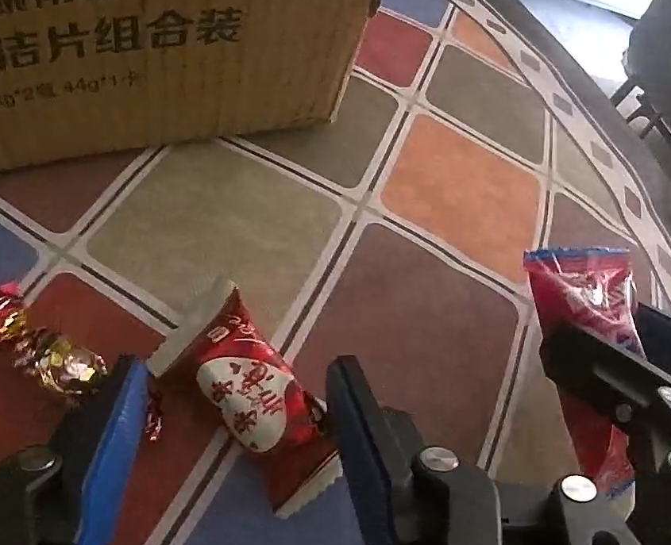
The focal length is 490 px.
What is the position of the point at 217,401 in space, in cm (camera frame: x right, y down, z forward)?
(-2.8, 3.3, 11.6)

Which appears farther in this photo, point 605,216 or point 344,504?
point 605,216

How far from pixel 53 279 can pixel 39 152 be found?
46 mm

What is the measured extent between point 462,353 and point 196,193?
10.6 cm

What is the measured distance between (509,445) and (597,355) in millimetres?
47

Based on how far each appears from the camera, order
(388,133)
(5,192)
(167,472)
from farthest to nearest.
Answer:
1. (388,133)
2. (5,192)
3. (167,472)

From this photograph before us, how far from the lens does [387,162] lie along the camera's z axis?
194 mm

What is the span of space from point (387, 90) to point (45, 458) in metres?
0.206

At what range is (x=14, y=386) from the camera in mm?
114

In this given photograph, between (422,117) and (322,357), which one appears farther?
(422,117)

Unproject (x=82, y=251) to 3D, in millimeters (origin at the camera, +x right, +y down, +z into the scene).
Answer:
(-80, -6, 140)

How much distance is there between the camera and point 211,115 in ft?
0.521

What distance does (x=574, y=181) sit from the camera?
0.225m

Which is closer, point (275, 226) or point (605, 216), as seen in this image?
point (275, 226)

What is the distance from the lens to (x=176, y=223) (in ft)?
0.507

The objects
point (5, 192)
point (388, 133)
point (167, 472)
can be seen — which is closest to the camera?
point (167, 472)

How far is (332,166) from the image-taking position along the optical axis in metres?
0.185

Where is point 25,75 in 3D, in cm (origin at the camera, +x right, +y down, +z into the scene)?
(-8.7, -5.7, 11.2)

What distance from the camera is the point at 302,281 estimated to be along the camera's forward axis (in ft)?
0.514

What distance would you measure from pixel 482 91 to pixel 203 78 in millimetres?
160

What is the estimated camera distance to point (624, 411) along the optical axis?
0.340ft

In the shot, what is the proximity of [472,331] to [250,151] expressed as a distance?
0.342 ft

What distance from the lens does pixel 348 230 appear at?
0.563 feet
